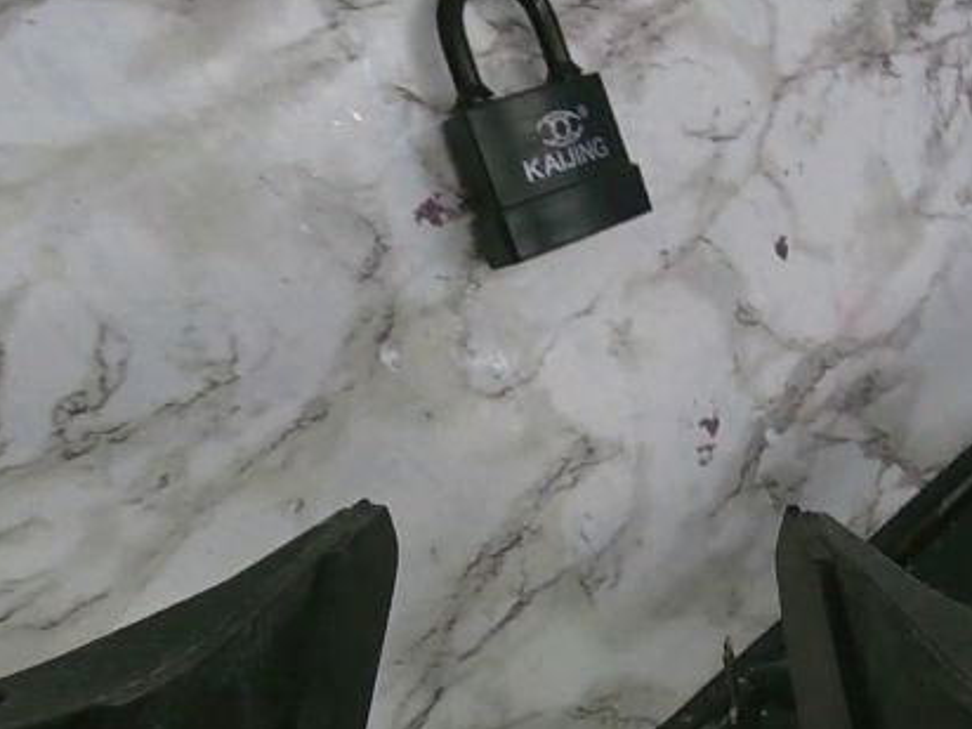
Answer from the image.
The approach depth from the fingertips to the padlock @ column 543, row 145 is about 16.0 cm.
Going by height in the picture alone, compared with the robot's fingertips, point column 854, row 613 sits lower.
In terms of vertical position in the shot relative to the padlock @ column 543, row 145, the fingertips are further down.
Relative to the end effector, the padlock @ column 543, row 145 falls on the left.
